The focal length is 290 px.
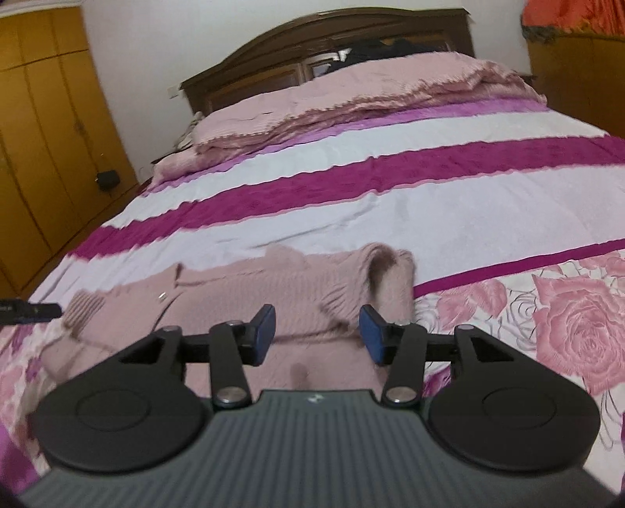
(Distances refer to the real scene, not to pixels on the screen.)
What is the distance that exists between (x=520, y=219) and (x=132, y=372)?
0.35 m

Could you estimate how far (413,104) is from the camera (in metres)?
0.91

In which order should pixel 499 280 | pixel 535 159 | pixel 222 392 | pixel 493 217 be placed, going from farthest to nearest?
1. pixel 535 159
2. pixel 493 217
3. pixel 499 280
4. pixel 222 392

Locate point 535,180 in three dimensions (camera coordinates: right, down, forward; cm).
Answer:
(31.6, -8.8, 32.7)

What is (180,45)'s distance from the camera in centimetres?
173.2

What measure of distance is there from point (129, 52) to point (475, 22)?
2.79 metres

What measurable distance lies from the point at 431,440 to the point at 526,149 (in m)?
0.58

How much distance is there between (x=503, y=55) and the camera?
4.714 ft

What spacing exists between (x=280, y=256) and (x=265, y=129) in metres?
0.80

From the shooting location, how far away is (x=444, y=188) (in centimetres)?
37.5

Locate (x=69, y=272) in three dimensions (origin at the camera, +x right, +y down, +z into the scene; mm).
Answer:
(-671, 85, 573)

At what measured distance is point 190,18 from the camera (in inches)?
62.88

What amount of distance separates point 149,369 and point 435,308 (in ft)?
0.68

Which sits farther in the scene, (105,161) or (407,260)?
(105,161)

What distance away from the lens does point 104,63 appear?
180.4cm

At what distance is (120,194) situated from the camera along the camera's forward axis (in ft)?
7.24

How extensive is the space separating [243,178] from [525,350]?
0.69m

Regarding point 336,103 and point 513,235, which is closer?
point 513,235

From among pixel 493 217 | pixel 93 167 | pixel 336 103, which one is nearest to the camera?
pixel 493 217

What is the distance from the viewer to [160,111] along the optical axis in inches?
81.18

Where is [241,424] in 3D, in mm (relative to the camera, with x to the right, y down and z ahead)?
(-14, 35, 47)

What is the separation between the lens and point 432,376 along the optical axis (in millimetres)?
165

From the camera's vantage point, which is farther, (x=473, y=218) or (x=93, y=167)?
(x=93, y=167)
